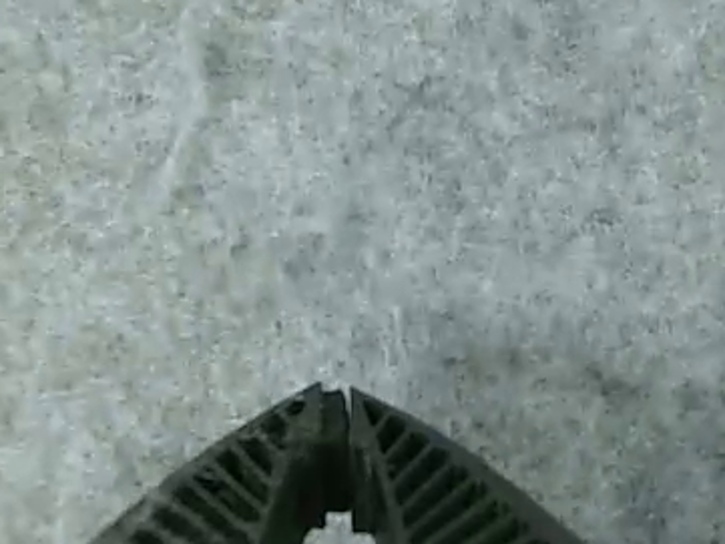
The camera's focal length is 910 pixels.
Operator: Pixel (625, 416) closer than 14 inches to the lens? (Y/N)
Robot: Y
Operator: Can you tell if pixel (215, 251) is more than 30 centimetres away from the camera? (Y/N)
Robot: N
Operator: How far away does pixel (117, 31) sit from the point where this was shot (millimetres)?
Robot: 176
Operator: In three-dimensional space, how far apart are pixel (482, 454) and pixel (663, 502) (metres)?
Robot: 0.030
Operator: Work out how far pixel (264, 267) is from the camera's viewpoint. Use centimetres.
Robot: 16.2
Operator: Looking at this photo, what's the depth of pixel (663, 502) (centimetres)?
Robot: 14.4
